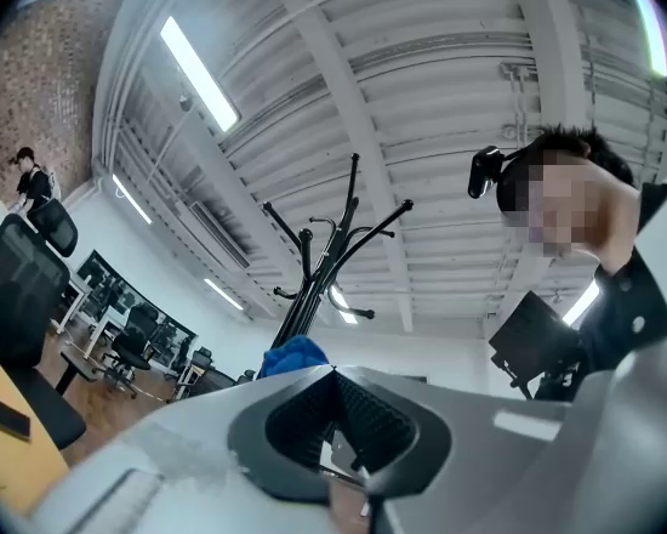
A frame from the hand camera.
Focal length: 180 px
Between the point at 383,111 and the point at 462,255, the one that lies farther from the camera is the point at 462,255.
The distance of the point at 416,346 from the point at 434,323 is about 0.56 meters.
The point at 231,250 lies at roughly 2.91 meters from the camera.
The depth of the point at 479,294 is 2.29 meters.
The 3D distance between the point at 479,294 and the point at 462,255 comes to 0.86 meters.
